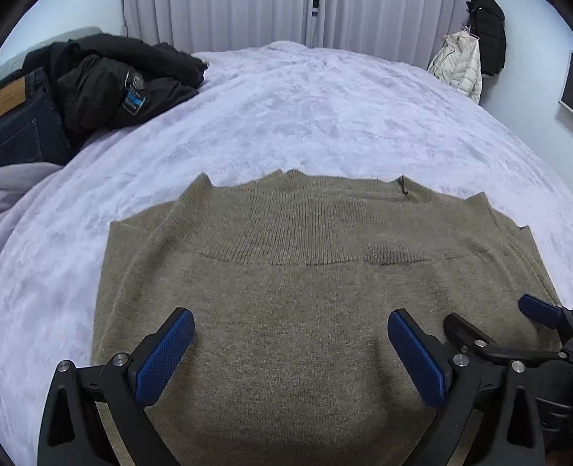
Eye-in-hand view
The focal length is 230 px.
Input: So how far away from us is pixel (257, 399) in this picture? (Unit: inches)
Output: Roughly 3.9 inches
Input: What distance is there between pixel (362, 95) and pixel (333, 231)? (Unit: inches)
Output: Roughly 16.5 inches
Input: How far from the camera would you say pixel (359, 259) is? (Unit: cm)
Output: Roughly 16.2 centimetres
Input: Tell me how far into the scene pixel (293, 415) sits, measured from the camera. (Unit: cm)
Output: Roughly 9.6 centimetres
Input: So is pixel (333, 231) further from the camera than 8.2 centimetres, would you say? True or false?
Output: True
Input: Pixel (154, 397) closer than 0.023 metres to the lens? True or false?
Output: False
